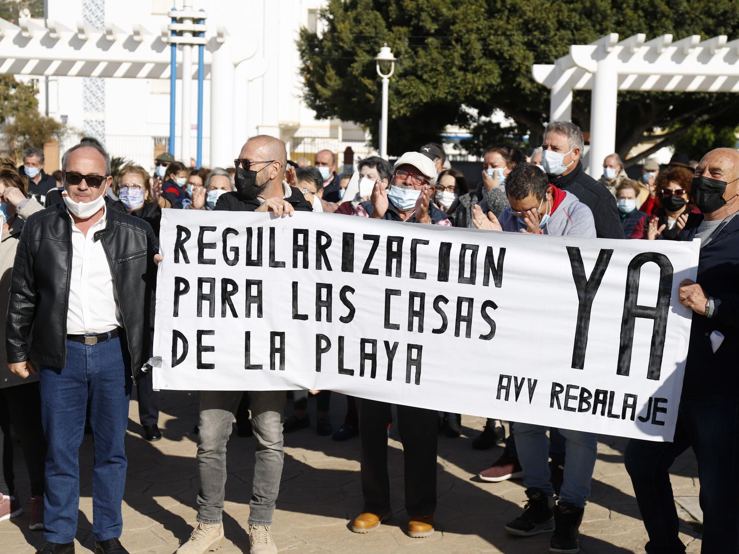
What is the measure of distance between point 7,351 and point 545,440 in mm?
2797

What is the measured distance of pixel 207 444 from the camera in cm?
451

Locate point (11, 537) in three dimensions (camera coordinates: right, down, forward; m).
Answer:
(-1.90, 1.39, 4.73)

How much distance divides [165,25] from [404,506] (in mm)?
13254

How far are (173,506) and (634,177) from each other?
24.2 m

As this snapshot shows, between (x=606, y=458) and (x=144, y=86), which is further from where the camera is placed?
(x=144, y=86)

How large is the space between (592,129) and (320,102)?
71.1 ft

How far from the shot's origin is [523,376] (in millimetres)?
4312

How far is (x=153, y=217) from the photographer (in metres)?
6.67

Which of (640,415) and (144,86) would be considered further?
(144,86)

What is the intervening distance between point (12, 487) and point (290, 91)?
4587 centimetres

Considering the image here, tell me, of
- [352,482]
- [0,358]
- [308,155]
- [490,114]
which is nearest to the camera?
[0,358]

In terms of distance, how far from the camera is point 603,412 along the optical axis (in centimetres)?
416

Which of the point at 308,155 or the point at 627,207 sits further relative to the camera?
the point at 308,155

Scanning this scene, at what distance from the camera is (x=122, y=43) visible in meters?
17.1

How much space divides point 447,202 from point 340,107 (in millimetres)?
26126

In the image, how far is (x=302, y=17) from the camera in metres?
52.5

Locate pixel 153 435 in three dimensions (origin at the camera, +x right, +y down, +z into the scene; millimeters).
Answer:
(-1597, 1176, 6578)

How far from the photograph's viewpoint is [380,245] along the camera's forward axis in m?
4.51

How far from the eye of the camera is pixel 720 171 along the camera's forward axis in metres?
3.80

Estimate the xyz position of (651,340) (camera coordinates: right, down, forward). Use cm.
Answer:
(129, 29, 403)

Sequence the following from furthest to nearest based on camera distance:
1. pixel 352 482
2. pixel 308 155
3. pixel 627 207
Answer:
pixel 308 155 > pixel 627 207 > pixel 352 482

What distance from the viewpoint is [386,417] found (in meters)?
4.96
